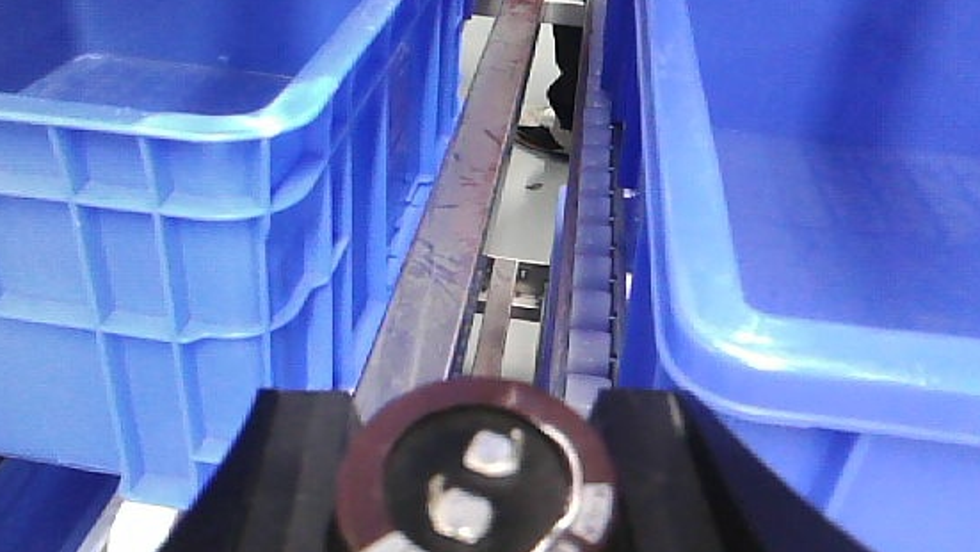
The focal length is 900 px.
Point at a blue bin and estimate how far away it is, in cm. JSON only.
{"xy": [838, 275], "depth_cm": 49.2}
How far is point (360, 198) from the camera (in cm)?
35.8
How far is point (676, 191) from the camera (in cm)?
23.4
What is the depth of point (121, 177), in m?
0.259
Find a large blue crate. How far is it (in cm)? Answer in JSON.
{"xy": [182, 100], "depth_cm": 63.3}
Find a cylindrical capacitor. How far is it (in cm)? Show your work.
Position in the image: (479, 485)
Edges: (340, 525), (610, 525)
Span in the image = 610 - 340 = 270 px
Physical span ≈ 2.5 cm
Depth = focal length * physical span / span in the image = 900 * 2.5 / 270 = 8.3 cm
